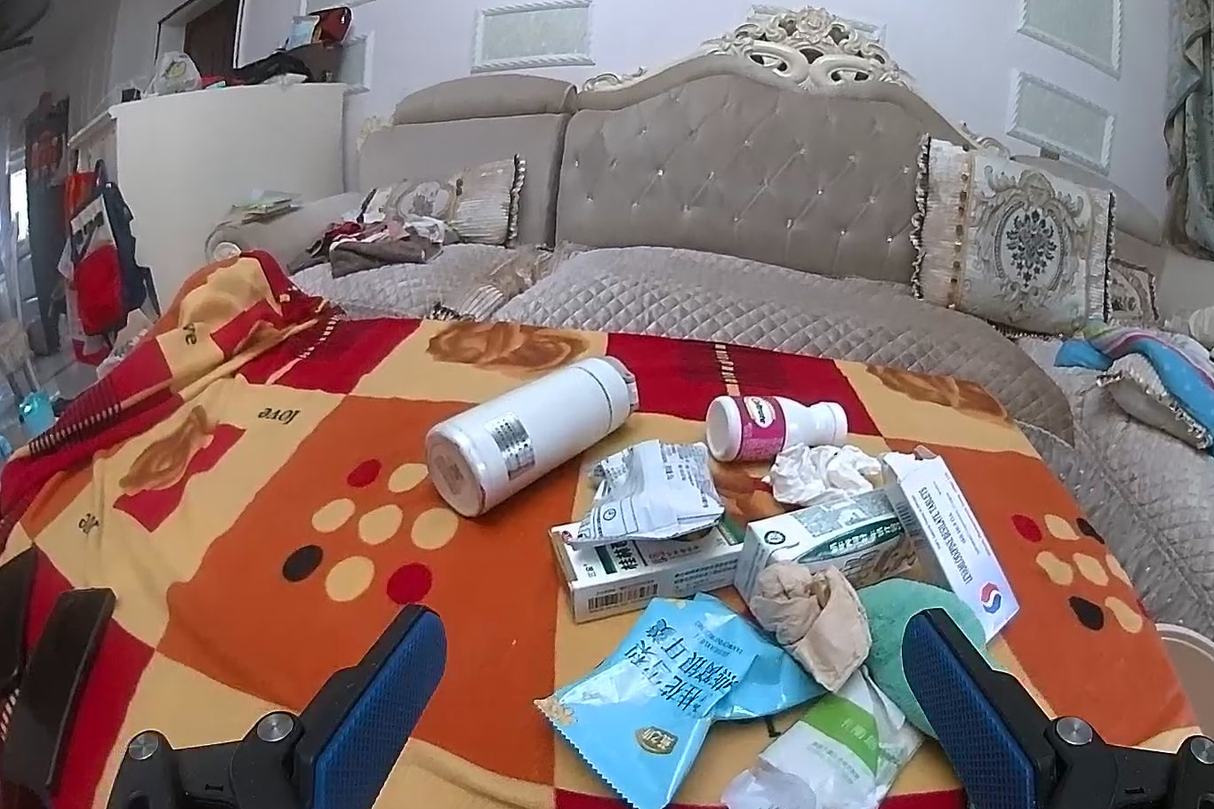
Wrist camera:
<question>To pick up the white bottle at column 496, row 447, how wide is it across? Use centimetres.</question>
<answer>roughly 5.8 centimetres</answer>
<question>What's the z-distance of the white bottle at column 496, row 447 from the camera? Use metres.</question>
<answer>roughly 0.321 metres</answer>
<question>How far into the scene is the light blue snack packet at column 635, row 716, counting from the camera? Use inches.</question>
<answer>roughly 8.3 inches</answer>
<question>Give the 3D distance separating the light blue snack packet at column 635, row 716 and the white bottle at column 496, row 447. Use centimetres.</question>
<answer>roughly 18.3 centimetres</answer>
